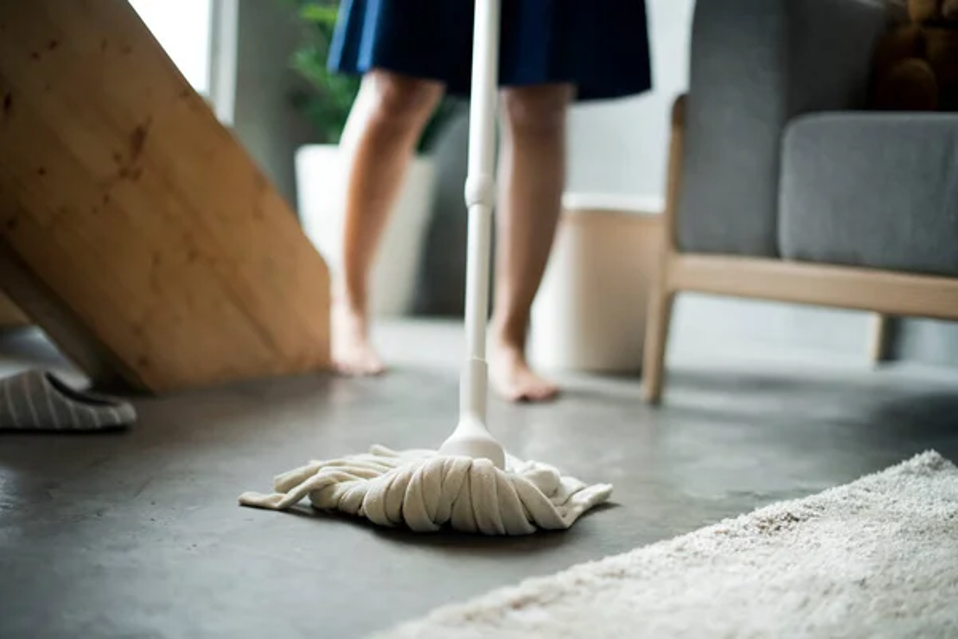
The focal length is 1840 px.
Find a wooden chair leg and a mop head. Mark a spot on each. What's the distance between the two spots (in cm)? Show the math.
Wooden chair leg: pixel (657, 344), depth ≈ 266.2 cm
Mop head: pixel (438, 491), depth ≈ 184.2 cm
Difference in the image plane ≈ 32.8 cm
Depth difference = 266.2 - 184.2 = 82.0 cm
Distance = √(difference in the image plane² + depth difference²) = √(32.8² + 82.0²) = 88.3 cm
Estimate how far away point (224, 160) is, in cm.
247.9
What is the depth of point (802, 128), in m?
2.487
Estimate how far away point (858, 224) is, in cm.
241.6
